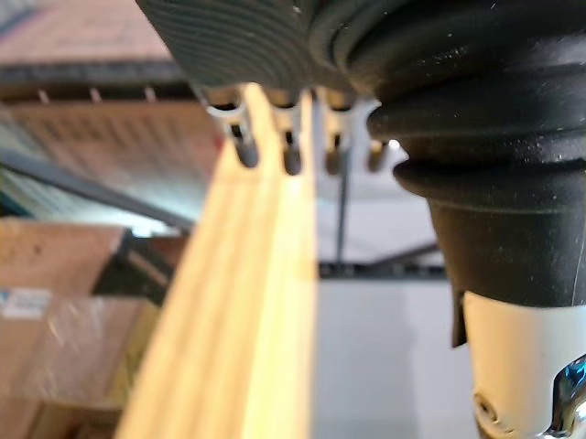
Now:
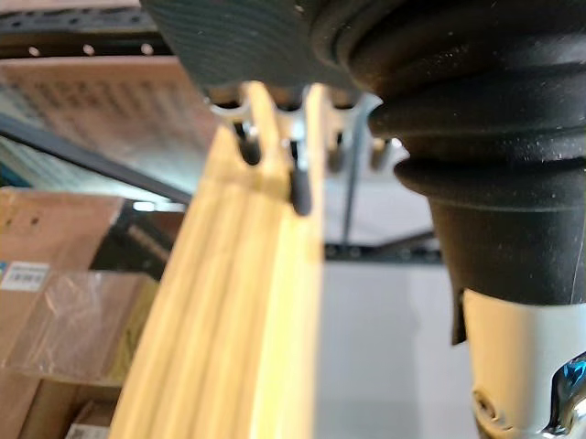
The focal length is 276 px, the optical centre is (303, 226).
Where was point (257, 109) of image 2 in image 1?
hidden
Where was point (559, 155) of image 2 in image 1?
on the gripper
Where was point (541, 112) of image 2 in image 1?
on the gripper
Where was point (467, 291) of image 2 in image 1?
on the gripper
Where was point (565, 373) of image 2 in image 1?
on the gripper
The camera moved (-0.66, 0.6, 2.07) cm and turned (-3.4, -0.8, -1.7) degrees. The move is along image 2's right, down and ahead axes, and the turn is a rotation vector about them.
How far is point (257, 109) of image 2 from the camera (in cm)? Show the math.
Same point in image 1: hidden, so can't triangulate
Depth by eye ≈ 17.9 cm
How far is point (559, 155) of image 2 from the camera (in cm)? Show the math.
Same point in image 1: it moves with the camera, so can't triangulate
Depth by eye ≈ 5.0 cm
